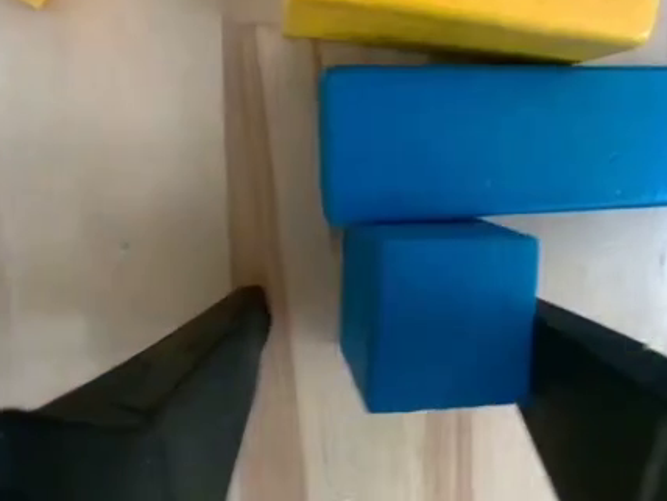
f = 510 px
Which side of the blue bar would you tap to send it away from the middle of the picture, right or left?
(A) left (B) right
A
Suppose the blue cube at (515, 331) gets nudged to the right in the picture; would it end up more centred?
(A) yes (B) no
B
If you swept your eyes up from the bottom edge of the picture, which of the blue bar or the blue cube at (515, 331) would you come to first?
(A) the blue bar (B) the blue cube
B
